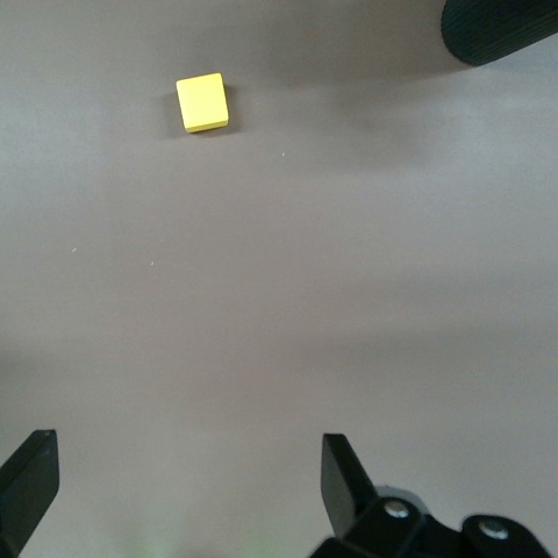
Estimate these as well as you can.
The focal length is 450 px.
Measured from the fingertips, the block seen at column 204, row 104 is 41 centimetres away.
